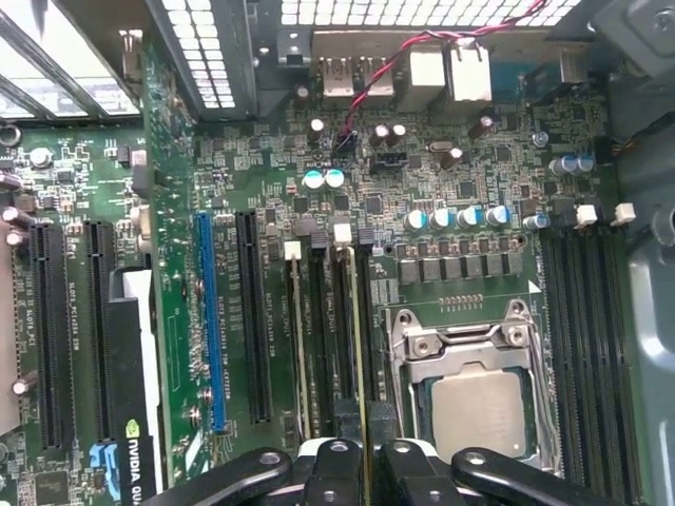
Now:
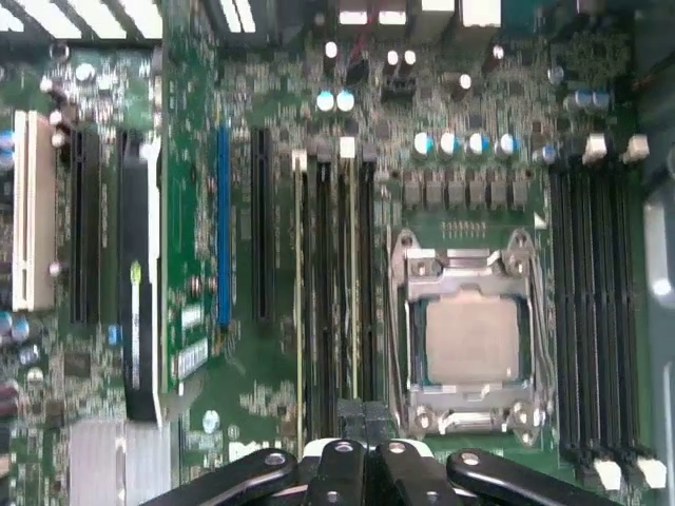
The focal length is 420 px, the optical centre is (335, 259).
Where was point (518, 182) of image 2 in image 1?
[513, 252]
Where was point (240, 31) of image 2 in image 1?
[218, 106]
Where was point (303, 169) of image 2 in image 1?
[297, 258]
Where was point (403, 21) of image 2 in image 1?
[390, 92]
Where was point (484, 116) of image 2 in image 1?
[474, 183]
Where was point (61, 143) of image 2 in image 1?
[19, 242]
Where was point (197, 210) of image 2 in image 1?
[190, 327]
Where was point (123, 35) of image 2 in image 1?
[84, 113]
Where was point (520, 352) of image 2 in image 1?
[525, 424]
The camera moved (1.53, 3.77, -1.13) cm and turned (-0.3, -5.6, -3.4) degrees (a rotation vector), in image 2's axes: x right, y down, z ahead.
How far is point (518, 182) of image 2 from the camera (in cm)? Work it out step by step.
Same point in image 1: (513, 252)
Lens distortion: small
With the camera's turn undone = (513, 252) rotated by (0.3, 5.6, 3.4) degrees = (564, 262)
Parallax in y = 262 - 182 = 80 px
Pixels from centre = 262 - 259 = 3 px
Depth = (focal length * move down - pixels from centre * move ahead) / parallax = (420 * 3.77 - 3 * (-1.13)) / 80 = (1583.4 - (-3.39)) / 80 = 1586.79 / 80 = 19.8 cm
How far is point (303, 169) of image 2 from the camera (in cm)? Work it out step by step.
Same point in image 1: (297, 258)
Lens distortion: small
With the camera's turn undone = (297, 258) rotated by (0.3, 5.6, 3.4) degrees = (338, 255)
Parallax in y = 255 - 169 = 86 px
Pixels from centre = 255 - 259 = -4 px
Depth = (focal length * move down - pixels from centre * move ahead) / parallax = (420 * 3.77 - (-4) * (-1.13)) / 86 = (1583.4 - 4.52) / 86 = 1578.88 / 86 = 18.4 cm
